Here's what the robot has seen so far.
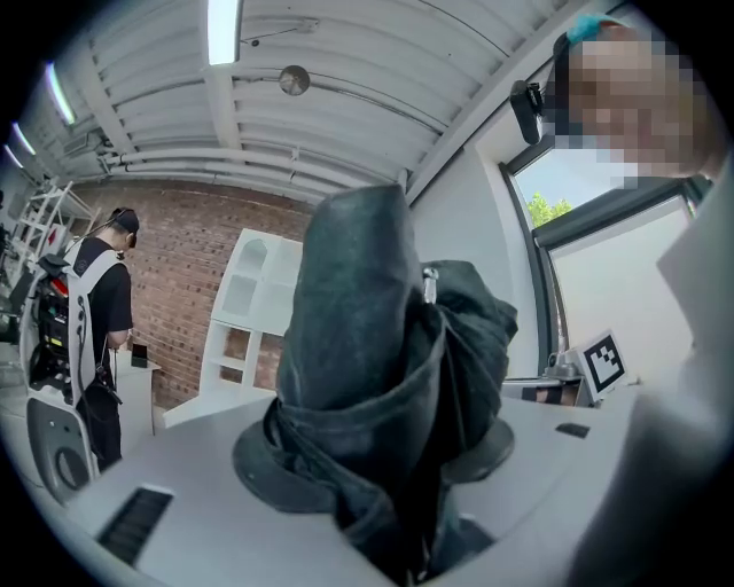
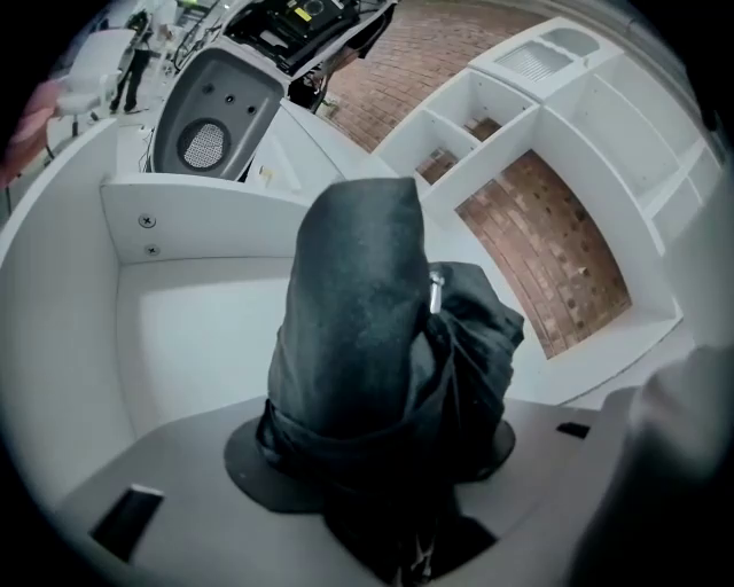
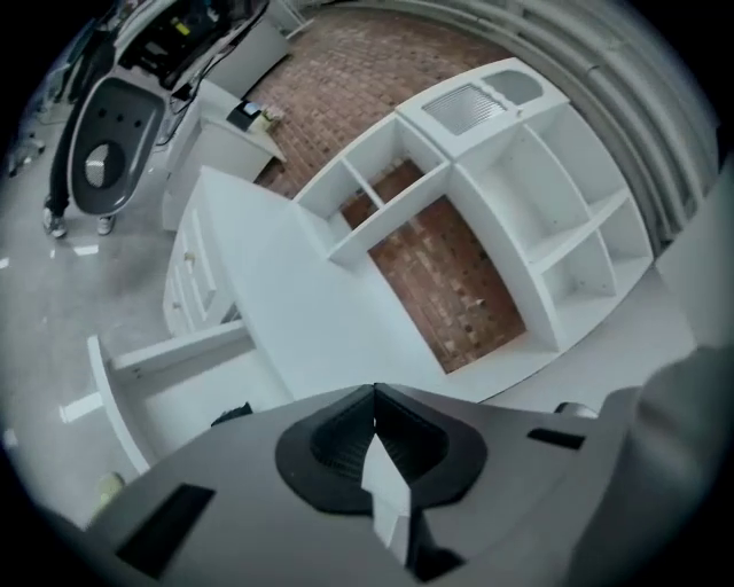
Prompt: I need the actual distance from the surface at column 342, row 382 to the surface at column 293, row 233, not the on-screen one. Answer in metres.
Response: 0.44m.

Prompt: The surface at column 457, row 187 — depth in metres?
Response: 0.49m.

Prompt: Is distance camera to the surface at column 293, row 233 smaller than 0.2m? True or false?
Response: False.

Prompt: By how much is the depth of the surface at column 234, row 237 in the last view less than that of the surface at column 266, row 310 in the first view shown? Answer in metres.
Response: 0.80m.

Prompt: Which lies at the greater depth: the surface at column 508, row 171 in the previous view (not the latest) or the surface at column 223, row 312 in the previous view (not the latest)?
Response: The surface at column 508, row 171 in the previous view (not the latest).

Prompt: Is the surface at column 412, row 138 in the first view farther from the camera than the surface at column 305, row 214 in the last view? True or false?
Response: True.

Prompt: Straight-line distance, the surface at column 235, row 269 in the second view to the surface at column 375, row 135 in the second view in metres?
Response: 1.14m.

